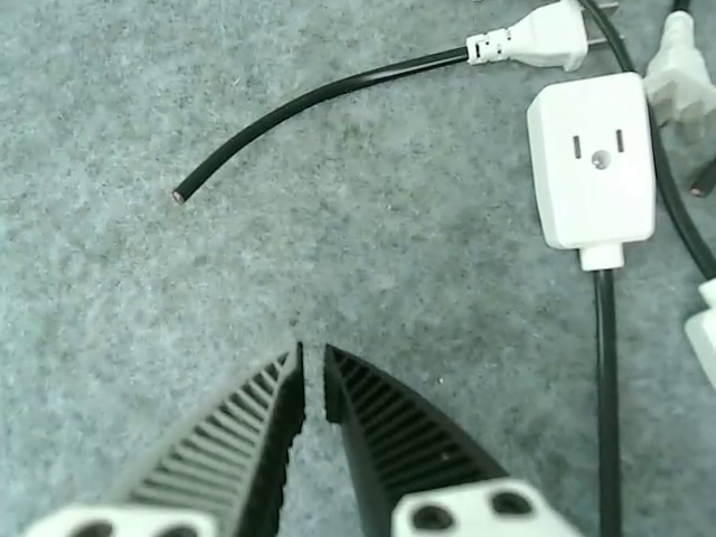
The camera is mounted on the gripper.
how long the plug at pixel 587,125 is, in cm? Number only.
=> 5.7
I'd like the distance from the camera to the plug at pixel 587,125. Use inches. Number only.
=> 5.9
